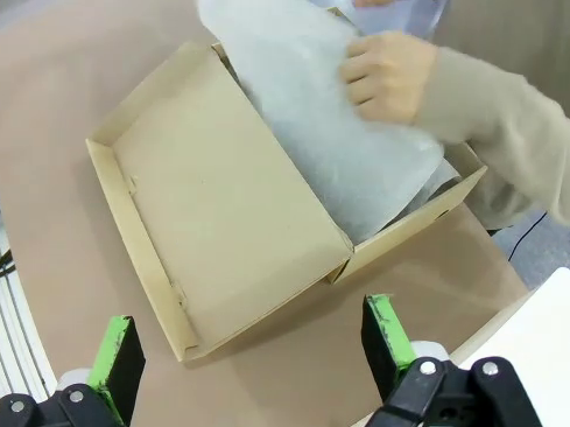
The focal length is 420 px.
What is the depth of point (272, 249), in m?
0.444
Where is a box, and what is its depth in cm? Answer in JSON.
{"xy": [227, 235], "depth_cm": 47.9}
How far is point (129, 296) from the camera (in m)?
0.494
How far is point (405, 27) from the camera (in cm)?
219.9
